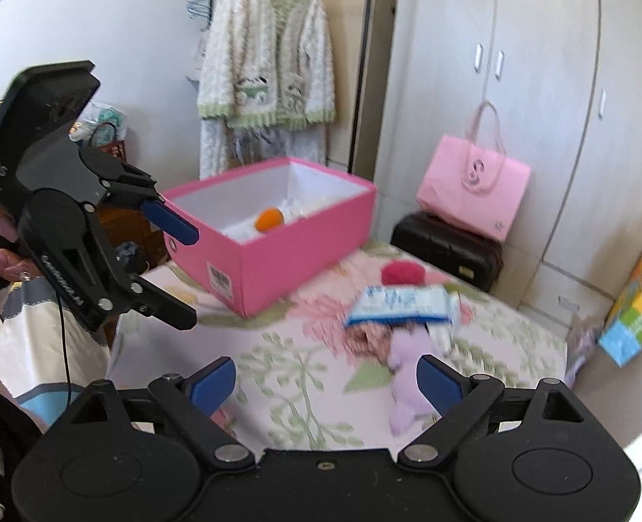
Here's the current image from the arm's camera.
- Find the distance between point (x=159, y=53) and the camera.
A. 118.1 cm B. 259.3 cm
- A
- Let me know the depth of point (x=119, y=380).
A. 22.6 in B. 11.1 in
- B
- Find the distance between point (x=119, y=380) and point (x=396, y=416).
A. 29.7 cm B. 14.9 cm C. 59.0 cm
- A
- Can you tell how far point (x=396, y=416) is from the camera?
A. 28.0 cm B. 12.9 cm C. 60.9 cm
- A
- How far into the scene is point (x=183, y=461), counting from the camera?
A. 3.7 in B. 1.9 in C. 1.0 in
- B
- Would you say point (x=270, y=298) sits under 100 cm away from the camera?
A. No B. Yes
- B
